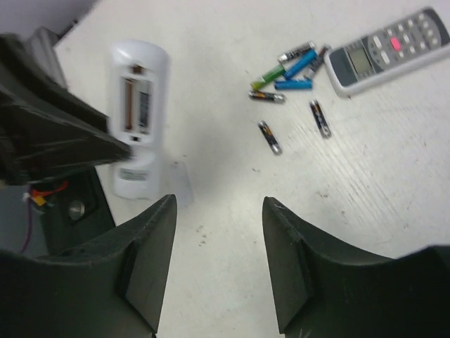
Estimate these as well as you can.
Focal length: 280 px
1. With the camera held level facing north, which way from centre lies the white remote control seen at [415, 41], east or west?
East
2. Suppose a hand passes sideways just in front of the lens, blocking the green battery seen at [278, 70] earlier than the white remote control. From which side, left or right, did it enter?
Left
